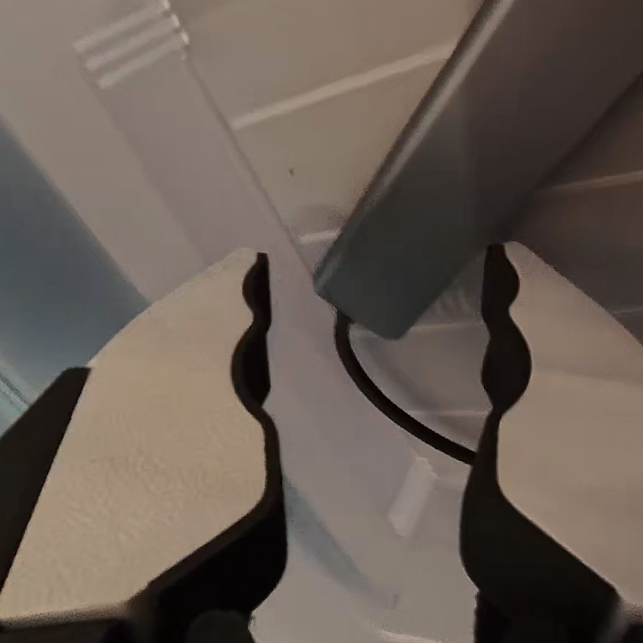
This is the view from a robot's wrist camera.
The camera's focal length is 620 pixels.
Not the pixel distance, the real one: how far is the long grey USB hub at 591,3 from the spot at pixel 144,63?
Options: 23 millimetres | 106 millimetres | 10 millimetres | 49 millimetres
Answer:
106 millimetres
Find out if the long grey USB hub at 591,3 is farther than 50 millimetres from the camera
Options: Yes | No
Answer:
Yes
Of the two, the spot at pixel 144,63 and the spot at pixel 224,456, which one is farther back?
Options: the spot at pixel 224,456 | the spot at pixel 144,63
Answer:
the spot at pixel 144,63
